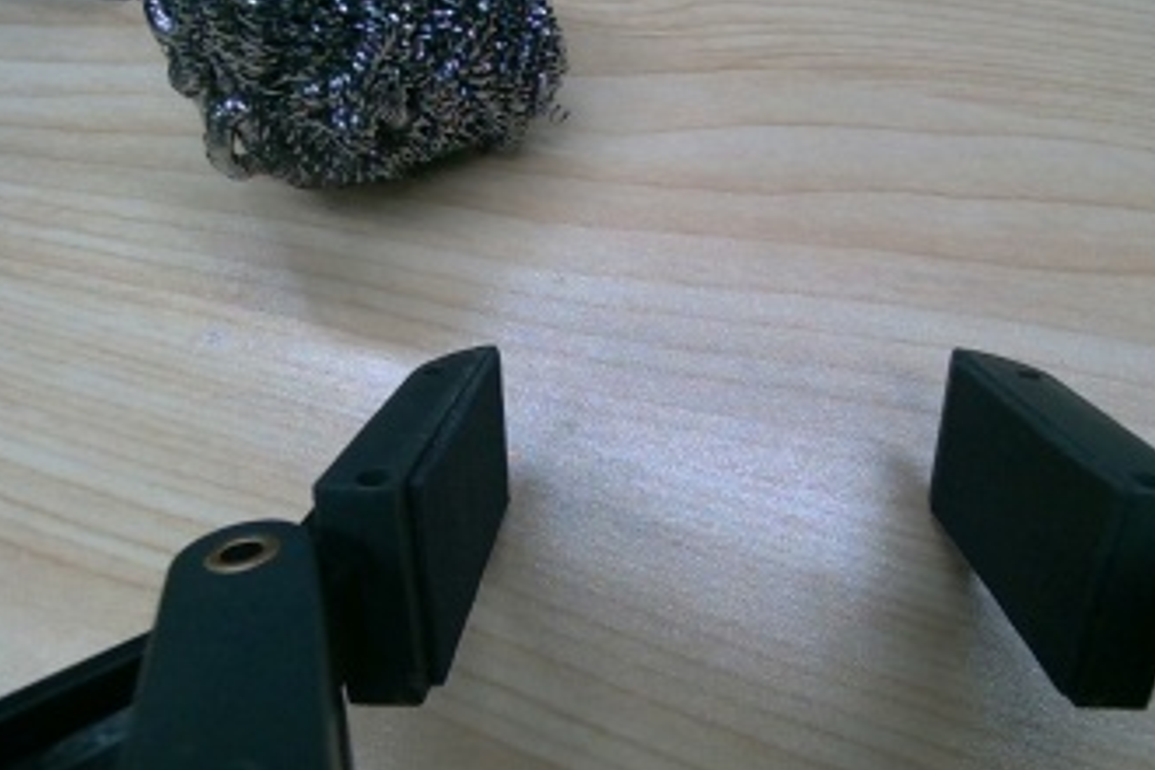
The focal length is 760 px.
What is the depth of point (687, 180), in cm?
13.7
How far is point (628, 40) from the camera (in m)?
0.155
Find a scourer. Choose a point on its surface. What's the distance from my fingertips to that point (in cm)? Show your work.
Where the fingertips would meet: pixel (720, 422), depth ≈ 11.2 cm
Scourer: pixel (355, 64), depth ≈ 10.1 cm
Ahead = object depth - fingertip depth = 10.1 - 11.2 = -1.1 cm
Right of the fingertips ≈ -4.9 cm
Down from the fingertips ≈ -4.8 cm
Distance = √(ahead² + right² + down²) = √((-1.1)² + (-4.9)² + (-4.8)²) = 6.9 cm
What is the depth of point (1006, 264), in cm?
12.9
